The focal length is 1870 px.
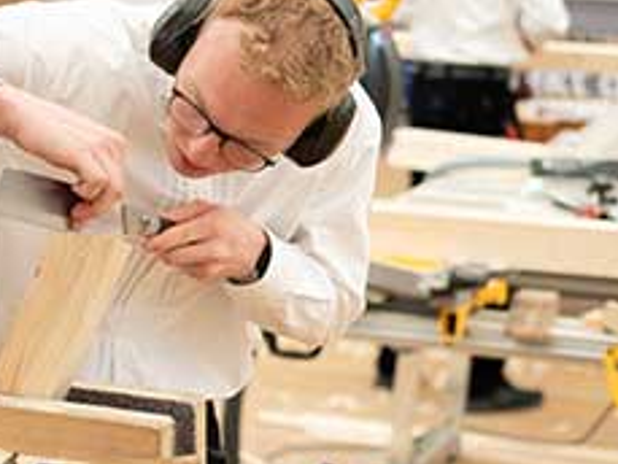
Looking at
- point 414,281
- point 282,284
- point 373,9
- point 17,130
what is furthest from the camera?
point 373,9

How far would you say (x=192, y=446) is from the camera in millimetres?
1966

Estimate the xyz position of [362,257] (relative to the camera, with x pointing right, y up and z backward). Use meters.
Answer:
(0.06, -0.03, -2.23)

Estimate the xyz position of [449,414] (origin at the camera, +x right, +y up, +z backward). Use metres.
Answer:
(0.36, -0.47, -4.81)

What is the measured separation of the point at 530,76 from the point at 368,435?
2275 mm

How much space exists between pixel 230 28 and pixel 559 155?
2.54 metres

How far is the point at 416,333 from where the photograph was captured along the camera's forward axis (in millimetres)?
3790

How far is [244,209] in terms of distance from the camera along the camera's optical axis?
2181 mm

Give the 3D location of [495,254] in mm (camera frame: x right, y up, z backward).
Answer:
(373, -46, -3746)

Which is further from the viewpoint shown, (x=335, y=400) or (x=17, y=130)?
(x=335, y=400)

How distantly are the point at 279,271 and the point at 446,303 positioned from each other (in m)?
1.71

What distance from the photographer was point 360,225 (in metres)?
2.22

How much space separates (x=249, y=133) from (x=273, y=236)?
0.32m

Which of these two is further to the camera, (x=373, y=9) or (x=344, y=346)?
(x=344, y=346)

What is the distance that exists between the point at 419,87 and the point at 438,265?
235cm

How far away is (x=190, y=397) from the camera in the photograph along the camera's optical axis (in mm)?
2002

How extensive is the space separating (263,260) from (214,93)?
297 millimetres

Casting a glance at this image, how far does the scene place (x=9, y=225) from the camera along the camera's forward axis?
219 centimetres

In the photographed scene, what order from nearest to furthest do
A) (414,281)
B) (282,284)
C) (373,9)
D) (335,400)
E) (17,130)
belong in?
(17,130), (282,284), (414,281), (373,9), (335,400)

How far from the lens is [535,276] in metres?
3.85

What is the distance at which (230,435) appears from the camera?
11.0ft

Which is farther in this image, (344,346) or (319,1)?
(344,346)

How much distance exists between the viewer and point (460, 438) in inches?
194
